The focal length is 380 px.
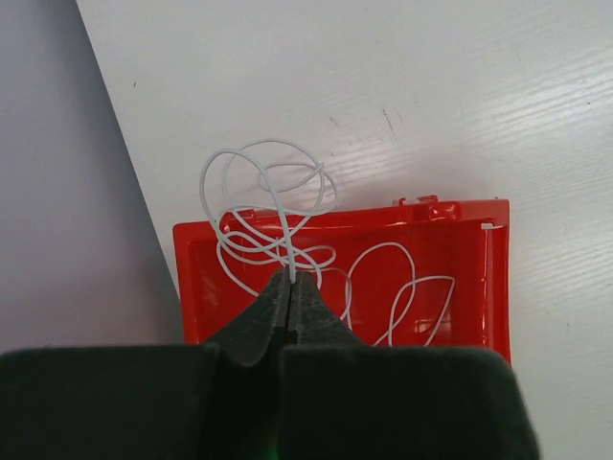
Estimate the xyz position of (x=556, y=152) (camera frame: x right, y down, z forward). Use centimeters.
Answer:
(15.2, -5.1, 22.7)

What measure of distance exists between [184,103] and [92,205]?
9.4cm

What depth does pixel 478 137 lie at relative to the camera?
233 mm

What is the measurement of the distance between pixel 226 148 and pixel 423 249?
150mm

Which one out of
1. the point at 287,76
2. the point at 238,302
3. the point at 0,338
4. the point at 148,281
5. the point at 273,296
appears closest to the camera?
the point at 273,296

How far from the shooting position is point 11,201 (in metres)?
0.194

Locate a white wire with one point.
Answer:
[284, 226]

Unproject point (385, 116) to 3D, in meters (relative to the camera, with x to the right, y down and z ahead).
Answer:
(0.049, -0.077, 0.241)

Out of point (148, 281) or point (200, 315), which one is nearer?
point (200, 315)

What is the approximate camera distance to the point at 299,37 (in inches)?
9.61

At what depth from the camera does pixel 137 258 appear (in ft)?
0.911

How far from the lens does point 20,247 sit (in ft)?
0.627

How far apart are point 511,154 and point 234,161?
0.592 ft

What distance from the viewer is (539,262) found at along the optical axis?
235 millimetres

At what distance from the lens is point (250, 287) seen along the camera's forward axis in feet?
0.772

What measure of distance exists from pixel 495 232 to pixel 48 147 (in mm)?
270

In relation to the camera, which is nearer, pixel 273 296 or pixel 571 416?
pixel 273 296

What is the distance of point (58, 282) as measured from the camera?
0.207 metres
